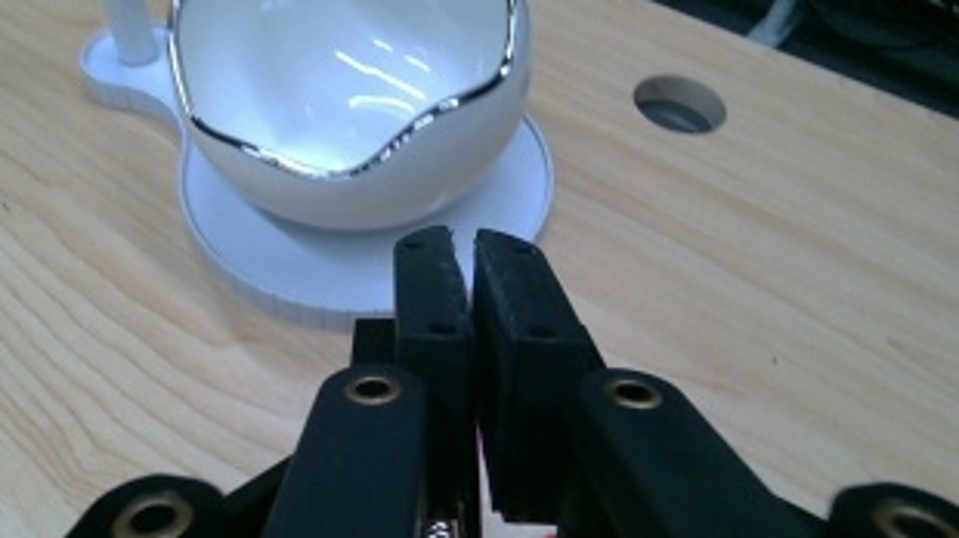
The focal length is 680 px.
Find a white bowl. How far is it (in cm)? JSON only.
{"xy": [351, 60], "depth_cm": 30.3}
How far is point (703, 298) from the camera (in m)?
0.283
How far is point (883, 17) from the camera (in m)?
1.589
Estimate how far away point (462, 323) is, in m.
0.084
